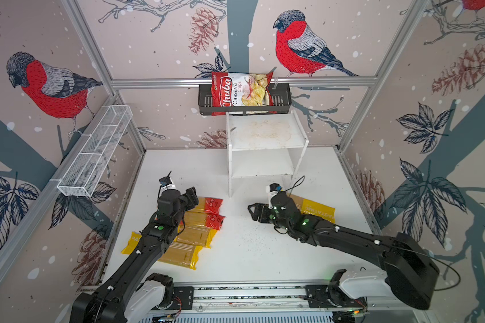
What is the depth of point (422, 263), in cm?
43.9
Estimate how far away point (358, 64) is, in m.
0.91
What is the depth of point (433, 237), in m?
0.70
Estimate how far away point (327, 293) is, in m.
0.74
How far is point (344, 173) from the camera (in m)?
1.13
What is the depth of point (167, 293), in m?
0.66
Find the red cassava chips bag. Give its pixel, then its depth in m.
(228, 89), 0.881 m
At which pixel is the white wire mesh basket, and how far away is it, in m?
(99, 145), 0.817 m
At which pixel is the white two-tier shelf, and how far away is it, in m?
(271, 146), 0.782 m
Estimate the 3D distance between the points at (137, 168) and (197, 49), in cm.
72.3
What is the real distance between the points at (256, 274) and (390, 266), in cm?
50.2
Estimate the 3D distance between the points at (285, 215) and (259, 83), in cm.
54.8
